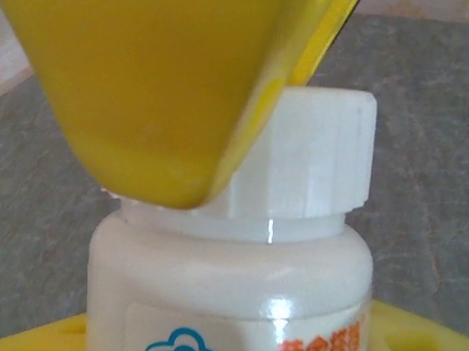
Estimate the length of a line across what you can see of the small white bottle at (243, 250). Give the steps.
Physical size ≈ 4.2 cm
Edges: (90, 248), (369, 253)
Size in the image = √((369 − 90)² + (253 − 248)²) = 279 px
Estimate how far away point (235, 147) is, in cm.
4.5
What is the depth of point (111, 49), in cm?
3.8
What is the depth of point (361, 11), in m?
0.603
